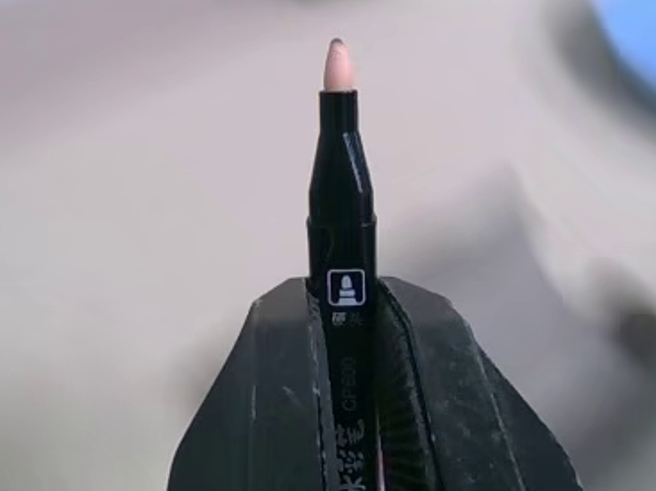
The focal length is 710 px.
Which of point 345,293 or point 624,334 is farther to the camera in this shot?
point 624,334

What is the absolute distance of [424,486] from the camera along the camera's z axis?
64 mm

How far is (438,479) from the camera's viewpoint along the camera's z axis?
6.3 centimetres

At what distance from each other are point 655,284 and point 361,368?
10.30 inches

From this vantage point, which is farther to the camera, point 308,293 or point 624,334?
point 624,334

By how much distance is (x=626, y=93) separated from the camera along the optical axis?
16.10 inches

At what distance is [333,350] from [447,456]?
0.030 m

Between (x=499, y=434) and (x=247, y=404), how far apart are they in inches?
0.96

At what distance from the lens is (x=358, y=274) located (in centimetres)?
9.3

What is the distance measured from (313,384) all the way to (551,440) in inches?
0.93

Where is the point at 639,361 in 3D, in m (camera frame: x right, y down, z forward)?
(0.124, 0.047, 0.289)

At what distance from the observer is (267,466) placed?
0.205 ft

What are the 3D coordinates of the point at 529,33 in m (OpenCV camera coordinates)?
(0.128, -0.136, 0.454)

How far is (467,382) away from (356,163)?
3.6 centimetres

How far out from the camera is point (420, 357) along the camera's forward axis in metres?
0.077

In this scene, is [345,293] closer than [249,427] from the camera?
No

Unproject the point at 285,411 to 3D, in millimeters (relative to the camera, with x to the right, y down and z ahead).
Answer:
(-4, 16, 68)

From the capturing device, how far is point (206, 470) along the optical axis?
6.4 cm

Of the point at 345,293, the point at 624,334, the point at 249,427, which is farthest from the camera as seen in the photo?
the point at 624,334

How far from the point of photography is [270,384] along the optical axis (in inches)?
2.84

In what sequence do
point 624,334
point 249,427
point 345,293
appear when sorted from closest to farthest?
1. point 249,427
2. point 345,293
3. point 624,334

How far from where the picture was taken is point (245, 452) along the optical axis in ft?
0.211
